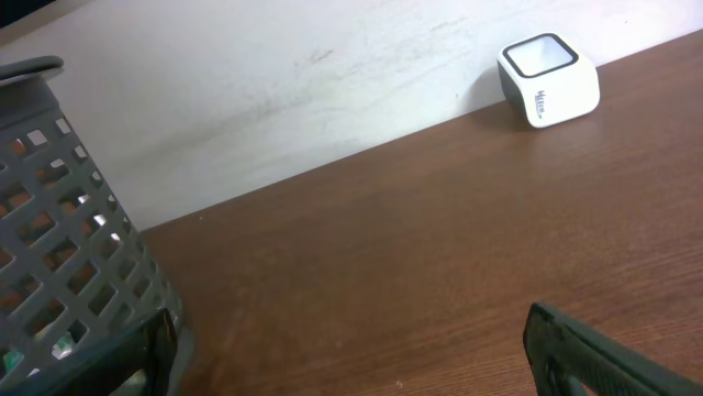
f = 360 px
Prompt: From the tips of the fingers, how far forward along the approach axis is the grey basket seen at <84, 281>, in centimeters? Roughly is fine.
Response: 11 cm

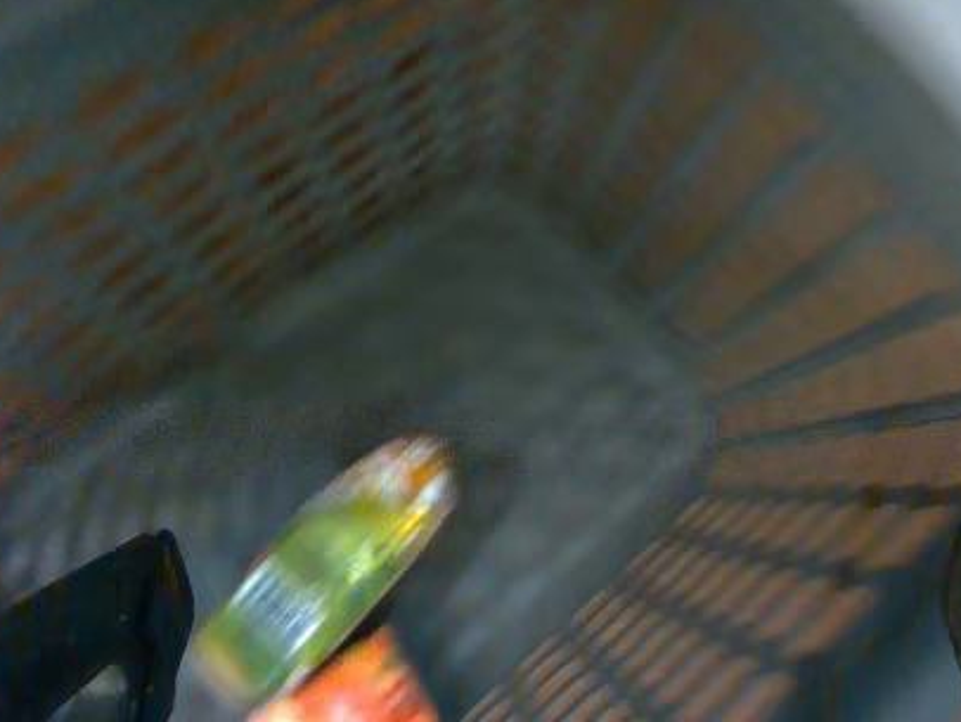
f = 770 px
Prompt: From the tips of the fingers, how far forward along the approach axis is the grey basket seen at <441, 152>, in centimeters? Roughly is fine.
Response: 33 cm

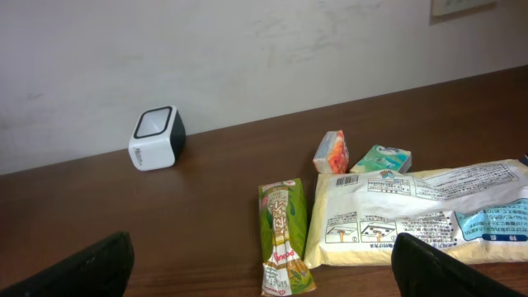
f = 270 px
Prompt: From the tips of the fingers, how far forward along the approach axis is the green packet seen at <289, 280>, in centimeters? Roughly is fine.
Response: 9 cm

